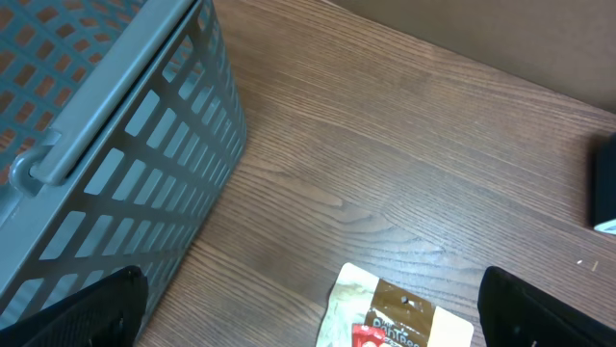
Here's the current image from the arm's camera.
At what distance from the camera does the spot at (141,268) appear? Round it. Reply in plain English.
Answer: Roughly 26 centimeters.
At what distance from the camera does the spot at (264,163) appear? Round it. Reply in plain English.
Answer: Roughly 40 centimeters.
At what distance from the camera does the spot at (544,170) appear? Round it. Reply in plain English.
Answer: Roughly 39 centimeters.
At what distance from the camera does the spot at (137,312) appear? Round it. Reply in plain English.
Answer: Roughly 9 centimeters.
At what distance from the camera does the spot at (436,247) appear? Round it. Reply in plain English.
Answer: Roughly 37 centimeters.
